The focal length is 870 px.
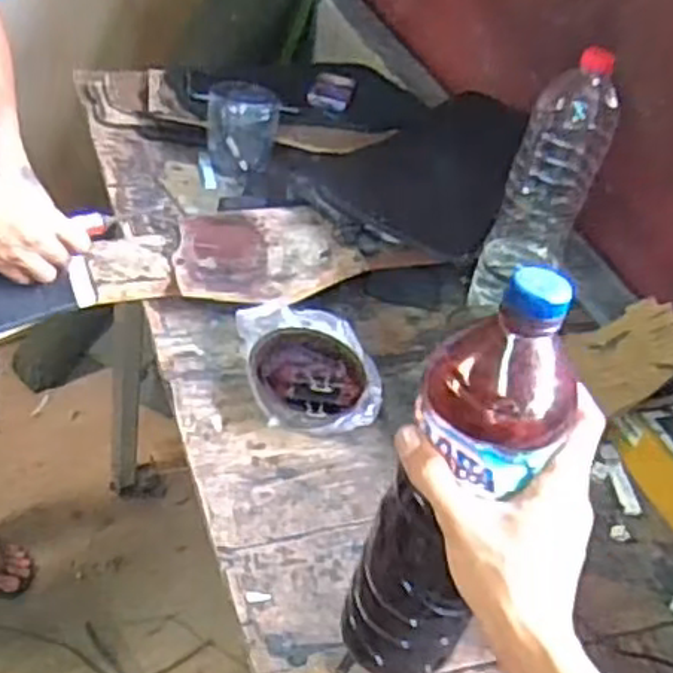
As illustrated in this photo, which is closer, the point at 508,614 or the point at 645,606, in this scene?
the point at 508,614

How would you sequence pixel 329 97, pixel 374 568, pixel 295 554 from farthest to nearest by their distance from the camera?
pixel 329 97
pixel 295 554
pixel 374 568

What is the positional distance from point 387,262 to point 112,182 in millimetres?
377

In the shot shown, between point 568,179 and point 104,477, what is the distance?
3.761ft

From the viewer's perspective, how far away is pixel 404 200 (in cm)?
111.8

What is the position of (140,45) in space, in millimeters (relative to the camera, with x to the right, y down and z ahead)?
(-386, -557, 1737)

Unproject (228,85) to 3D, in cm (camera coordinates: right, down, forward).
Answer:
(-14.4, -31.9, 116.2)

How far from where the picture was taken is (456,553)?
47.2 centimetres

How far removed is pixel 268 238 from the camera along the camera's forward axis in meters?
1.035

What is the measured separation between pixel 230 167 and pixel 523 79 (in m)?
0.461

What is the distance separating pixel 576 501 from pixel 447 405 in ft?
0.298

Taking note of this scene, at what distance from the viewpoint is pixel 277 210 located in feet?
3.506

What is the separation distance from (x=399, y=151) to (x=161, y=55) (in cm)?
77.6

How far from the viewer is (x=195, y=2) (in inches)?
70.24

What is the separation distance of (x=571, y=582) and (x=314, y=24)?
150.8 cm

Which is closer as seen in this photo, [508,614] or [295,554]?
[508,614]

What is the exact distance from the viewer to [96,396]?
1.867 m

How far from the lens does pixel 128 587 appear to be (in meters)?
1.533

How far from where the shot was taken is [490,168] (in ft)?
3.730

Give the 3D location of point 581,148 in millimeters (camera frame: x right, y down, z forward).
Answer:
(247, -188, 951)

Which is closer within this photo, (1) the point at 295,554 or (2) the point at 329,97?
(1) the point at 295,554

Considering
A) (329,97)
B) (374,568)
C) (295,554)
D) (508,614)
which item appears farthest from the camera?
(329,97)

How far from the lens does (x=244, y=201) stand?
1.091m
